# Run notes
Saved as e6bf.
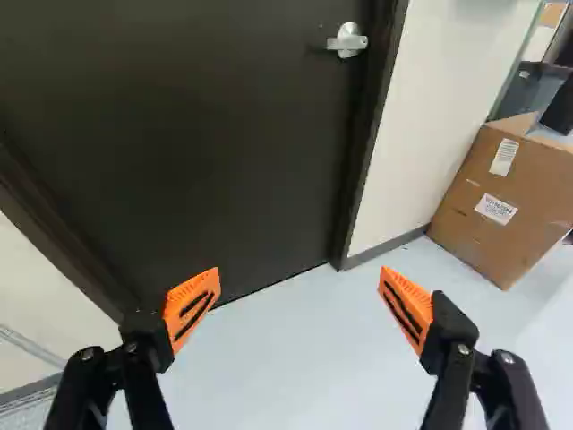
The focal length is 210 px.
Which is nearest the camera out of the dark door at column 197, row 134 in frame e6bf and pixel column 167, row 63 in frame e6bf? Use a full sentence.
The nearer to the camera, of the dark door at column 197, row 134 in frame e6bf and pixel column 167, row 63 in frame e6bf, is pixel column 167, row 63 in frame e6bf.
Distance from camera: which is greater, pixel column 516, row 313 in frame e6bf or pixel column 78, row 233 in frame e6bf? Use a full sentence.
Of pixel column 516, row 313 in frame e6bf and pixel column 78, row 233 in frame e6bf, the one sitting further away is pixel column 516, row 313 in frame e6bf.
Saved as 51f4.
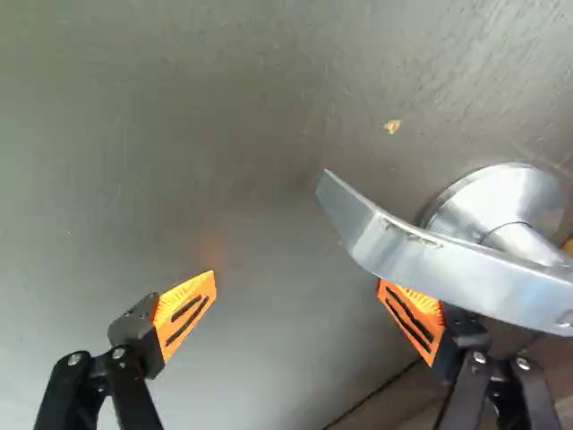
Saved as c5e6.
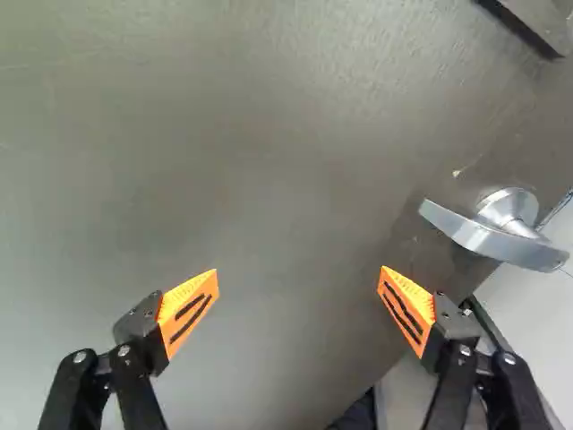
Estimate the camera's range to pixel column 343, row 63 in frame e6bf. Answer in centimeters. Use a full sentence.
The camera sees pixel column 343, row 63 in frame e6bf at a depth of 61.8 centimetres.
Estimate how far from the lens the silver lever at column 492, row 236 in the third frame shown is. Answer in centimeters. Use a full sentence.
From where the picture was taken, the silver lever at column 492, row 236 in the third frame shown is about 17.2 centimetres away.
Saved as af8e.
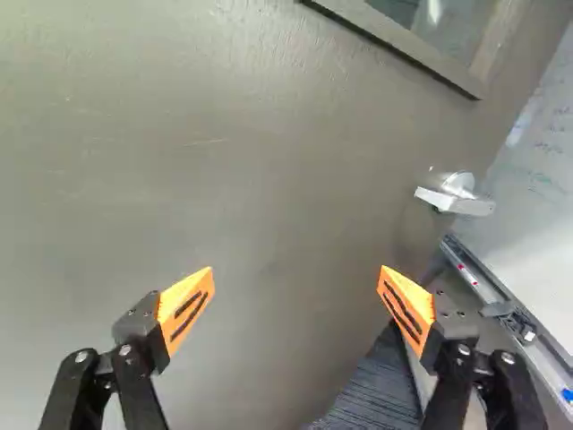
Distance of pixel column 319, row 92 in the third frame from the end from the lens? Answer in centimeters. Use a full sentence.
The distance between the camera and pixel column 319, row 92 in the third frame from the end comes out to 12.9 centimetres.
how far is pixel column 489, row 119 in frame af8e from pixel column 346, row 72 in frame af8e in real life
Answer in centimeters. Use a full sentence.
A straight line from pixel column 346, row 72 in frame af8e to pixel column 489, row 119 in frame af8e would be 29.6 centimetres long.
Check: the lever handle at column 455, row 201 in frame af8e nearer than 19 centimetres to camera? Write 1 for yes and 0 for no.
0
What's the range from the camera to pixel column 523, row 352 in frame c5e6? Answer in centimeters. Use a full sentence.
Looking through the camera, pixel column 523, row 352 in frame c5e6 is about 48.5 centimetres away.
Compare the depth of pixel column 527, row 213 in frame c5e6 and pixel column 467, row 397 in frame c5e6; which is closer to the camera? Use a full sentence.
Between pixel column 527, row 213 in frame c5e6 and pixel column 467, row 397 in frame c5e6, the one more in the foreground is pixel column 467, row 397 in frame c5e6.
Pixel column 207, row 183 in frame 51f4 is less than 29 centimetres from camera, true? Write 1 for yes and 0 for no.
1
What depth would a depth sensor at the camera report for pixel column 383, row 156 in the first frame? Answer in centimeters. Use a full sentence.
Relative to the camera, pixel column 383, row 156 in the first frame sits at a depth of 82.3 centimetres.
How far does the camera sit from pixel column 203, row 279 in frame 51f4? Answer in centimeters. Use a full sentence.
In camera coordinates, pixel column 203, row 279 in frame 51f4 has a depth of 16.1 centimetres.
